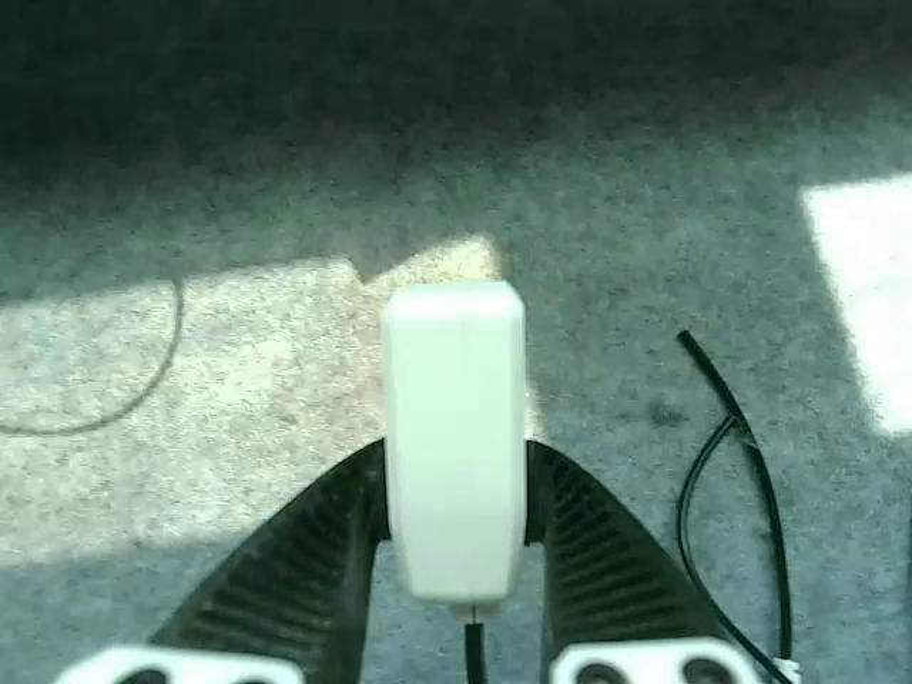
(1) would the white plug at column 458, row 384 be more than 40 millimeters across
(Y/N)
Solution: N
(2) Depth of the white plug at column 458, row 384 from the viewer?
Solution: ~10.8 centimeters
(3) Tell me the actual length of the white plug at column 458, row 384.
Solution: ~5.6 centimeters
